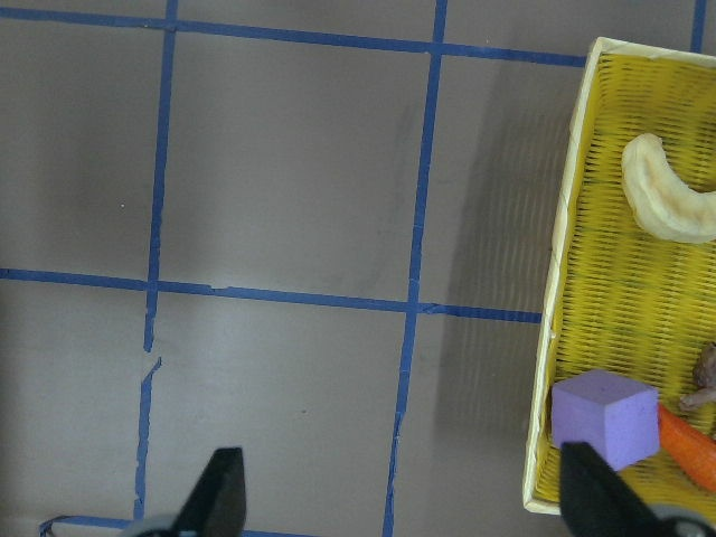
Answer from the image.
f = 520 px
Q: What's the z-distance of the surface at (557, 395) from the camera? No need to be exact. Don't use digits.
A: Seventeen inches.
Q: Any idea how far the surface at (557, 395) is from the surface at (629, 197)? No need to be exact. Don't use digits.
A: Seven inches.
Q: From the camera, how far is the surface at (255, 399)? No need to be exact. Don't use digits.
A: Nineteen inches.
